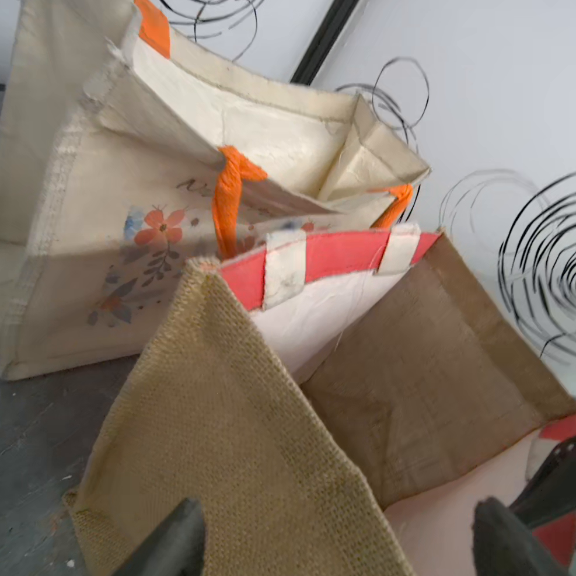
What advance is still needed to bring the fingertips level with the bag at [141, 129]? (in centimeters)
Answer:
16.0
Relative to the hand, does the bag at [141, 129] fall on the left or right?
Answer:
left
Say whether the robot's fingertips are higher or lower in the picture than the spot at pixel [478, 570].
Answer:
higher
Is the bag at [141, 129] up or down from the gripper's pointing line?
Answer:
up
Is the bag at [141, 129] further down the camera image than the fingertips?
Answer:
no
